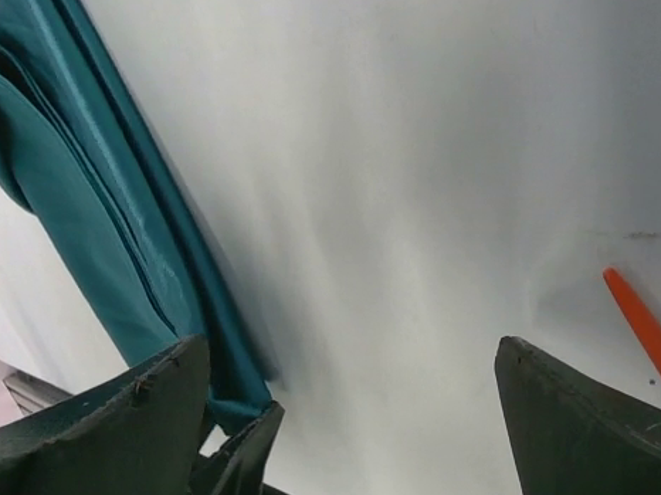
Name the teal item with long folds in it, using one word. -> Cloth
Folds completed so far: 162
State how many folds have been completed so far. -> 162 folds
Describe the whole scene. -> A gripper with dark fingers is held above a plain white surface. A folded teal cloth runs from the upper left down to the left finger, and the tip of a thin orange object shows at the right edge. A bit of a greyish bar-like object is visible at the lower left.
the napkin seen at (x=81, y=192) vs point (x=431, y=54), which is further away -> the napkin seen at (x=81, y=192)
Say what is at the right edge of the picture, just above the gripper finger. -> A thin orange stick-like object
